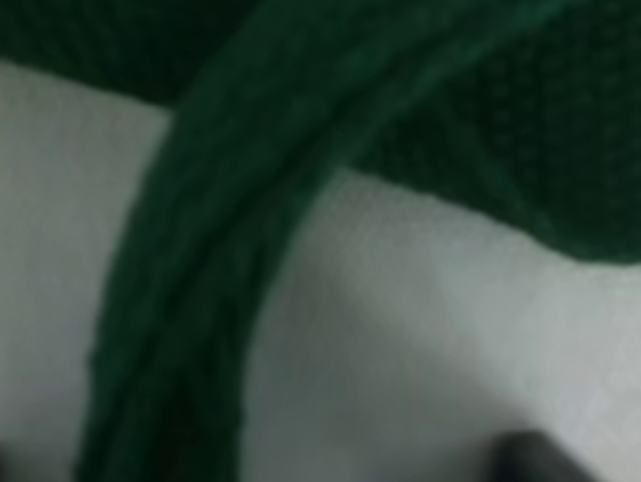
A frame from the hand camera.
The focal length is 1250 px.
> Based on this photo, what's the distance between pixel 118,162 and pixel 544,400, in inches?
~1.9 in
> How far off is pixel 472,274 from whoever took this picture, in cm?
Somewhere near 12.3 cm.
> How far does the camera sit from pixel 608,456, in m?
0.132 m, roughly.
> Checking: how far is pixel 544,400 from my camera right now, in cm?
Roughly 12.9 cm from the viewpoint.
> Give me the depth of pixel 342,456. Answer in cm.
It's roughly 12.8 cm from the lens.
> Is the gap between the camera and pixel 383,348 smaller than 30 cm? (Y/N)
Y
